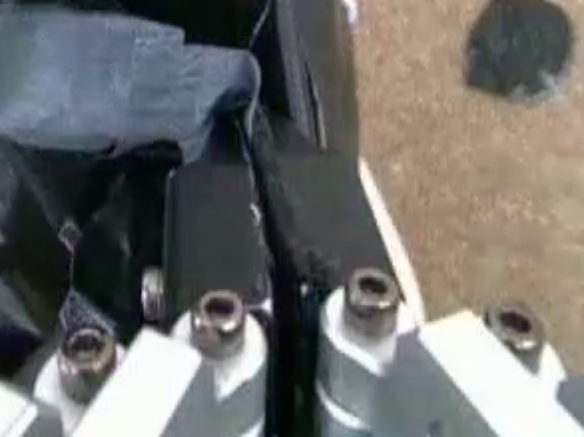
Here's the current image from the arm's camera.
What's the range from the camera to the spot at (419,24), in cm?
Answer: 49.4 centimetres.
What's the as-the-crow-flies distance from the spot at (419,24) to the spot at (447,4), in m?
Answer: 0.022 metres.
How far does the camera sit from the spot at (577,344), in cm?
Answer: 40.1 centimetres.
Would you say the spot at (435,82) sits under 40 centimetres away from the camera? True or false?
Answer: False.
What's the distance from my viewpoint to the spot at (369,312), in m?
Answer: 0.092 metres.
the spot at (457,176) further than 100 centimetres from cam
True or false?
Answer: False.
